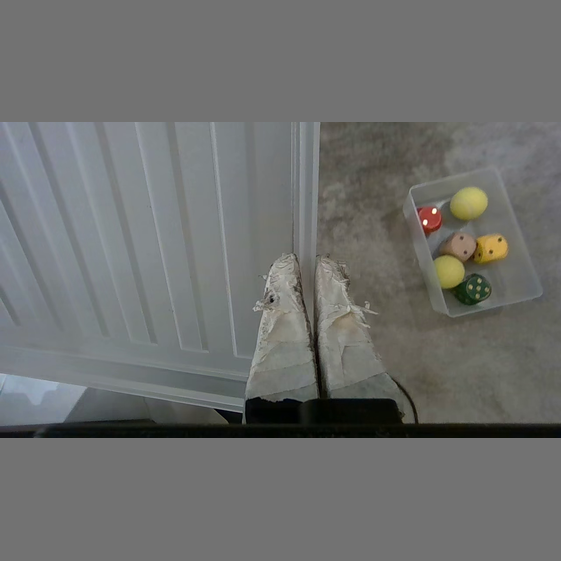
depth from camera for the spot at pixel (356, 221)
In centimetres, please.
63.3 centimeters
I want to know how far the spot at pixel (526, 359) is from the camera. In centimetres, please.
57.7 centimeters
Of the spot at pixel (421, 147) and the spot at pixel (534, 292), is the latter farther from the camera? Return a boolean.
false
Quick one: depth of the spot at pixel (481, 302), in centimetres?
55.7 centimeters
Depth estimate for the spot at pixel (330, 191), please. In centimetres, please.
64.7 centimeters
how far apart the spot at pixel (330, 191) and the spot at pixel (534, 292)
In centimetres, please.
44.6 centimeters
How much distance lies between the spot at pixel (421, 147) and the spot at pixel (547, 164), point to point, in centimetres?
26.8 centimeters
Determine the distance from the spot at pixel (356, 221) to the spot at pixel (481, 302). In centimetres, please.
29.7 centimeters
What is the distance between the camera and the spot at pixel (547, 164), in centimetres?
61.5 centimeters
